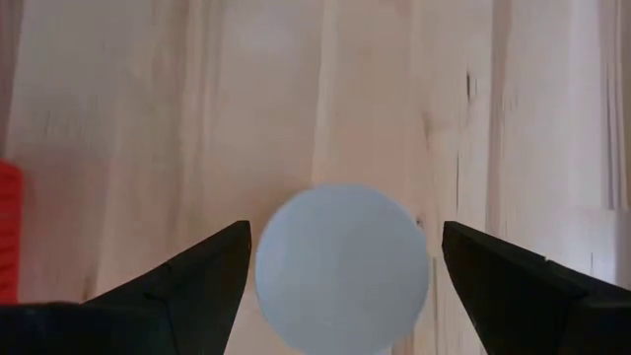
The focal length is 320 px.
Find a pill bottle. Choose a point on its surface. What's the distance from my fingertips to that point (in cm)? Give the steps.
Where the fingertips would meet: pixel (352, 232), depth ≈ 10.9 cm
Pill bottle: pixel (342, 265), depth ≈ 7.9 cm
Ahead = object depth − fingertip depth = 7.9 − 10.9 = -3.0 cm
Right of the fingertips ≈ -0.5 cm
Down from the fingertips ≈ 0.3 cm
Total distance = √(ahead² + right² + down²) = √((-3.0)² + (-0.5)² + 0.3²) = 3.1 cm
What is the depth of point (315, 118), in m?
0.153
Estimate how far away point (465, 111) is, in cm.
16.0
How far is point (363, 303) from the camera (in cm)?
7.9
